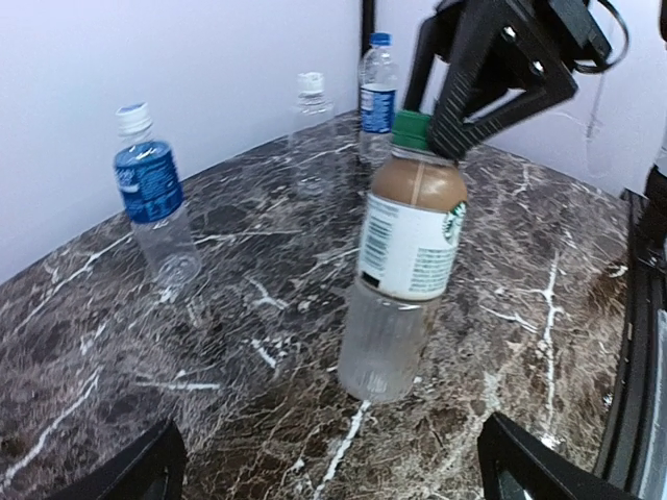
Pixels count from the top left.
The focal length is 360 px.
- Range to the barcode near (378, 233)? Roughly is fine.
- 171 millimetres
- how wide would u say the white label near (409, 242) is
Roughly is fine.
- 48 millimetres
- How far would I have to move to get from the white label near (409, 242) to the green cap near (411, 124) in a straight line? Roughly is fine.
- 54 millimetres
- What's the depth to the white label near (409, 242)? Roughly is fine.
- 163 millimetres
